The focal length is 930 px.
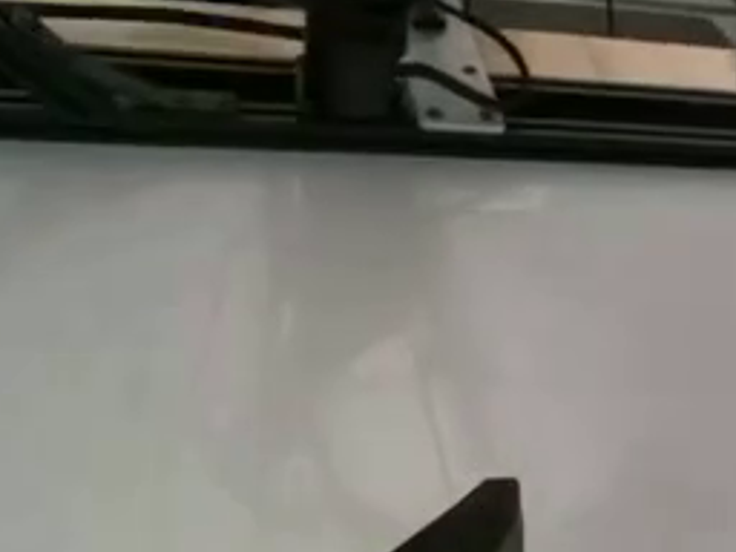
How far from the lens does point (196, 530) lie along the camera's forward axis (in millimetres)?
344

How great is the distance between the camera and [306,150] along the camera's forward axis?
54.0cm

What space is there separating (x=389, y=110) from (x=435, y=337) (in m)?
0.17

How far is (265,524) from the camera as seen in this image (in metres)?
0.35

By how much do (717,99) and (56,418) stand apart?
474 millimetres

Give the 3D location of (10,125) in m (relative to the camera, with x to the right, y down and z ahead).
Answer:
(-0.174, -0.073, 0.520)

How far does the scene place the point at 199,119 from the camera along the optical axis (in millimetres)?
525

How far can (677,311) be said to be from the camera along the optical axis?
1.516ft

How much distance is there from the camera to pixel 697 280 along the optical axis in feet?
1.58

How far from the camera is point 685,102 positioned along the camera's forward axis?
62.7 cm

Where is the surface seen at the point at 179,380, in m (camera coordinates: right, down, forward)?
(-0.074, 0.044, 0.400)

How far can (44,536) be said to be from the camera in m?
0.34

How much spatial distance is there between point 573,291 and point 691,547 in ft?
0.51

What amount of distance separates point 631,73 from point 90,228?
402 millimetres

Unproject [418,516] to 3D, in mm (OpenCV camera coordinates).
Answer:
(20, 92, 354)

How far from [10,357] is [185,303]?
0.07 metres

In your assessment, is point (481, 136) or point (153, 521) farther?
point (481, 136)

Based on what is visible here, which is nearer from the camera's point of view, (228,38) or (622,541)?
(622,541)

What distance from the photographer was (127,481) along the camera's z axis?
1.181ft

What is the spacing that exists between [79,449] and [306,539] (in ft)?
0.30
